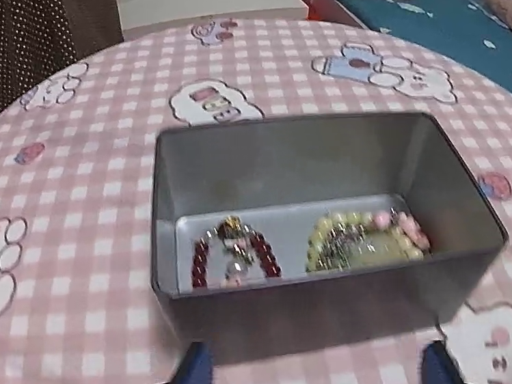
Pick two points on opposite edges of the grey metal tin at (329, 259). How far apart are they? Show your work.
True span ≈ 11.5 cm
Edges: (311, 115), (340, 345)
Span in the image = √((340 - 311)² + (345 - 115)²) = 232 px
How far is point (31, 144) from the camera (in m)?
0.274
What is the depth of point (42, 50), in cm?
60.9
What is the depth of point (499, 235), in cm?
17.3
